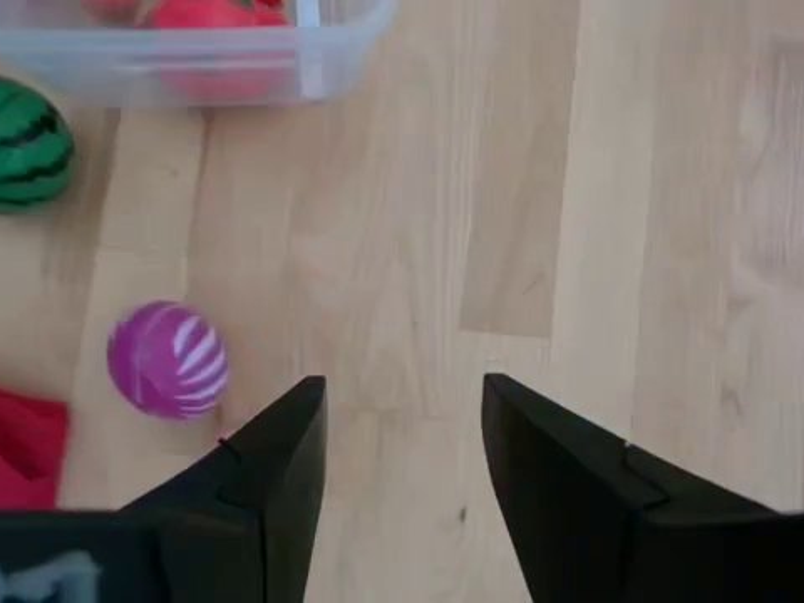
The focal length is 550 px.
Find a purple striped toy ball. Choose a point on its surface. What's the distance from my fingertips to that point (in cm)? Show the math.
Where the fingertips would meet: at (403, 396), depth: about 10.9 cm
Purple striped toy ball: at (168, 359), depth: about 22.3 cm
Ahead = object depth - fingertip depth = 22.3 - 10.9 = 11.4 cm
Right of the fingertips: about -8.5 cm
Down from the fingertips: about 0.4 cm
Distance = sqrt(ahead^2 + right^2 + down^2) = sqrt(11.4^2 + (-8.5)^2 + 0.4^2) = 14.2 cm
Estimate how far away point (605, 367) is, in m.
0.28
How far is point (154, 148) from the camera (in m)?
0.28
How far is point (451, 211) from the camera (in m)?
0.28
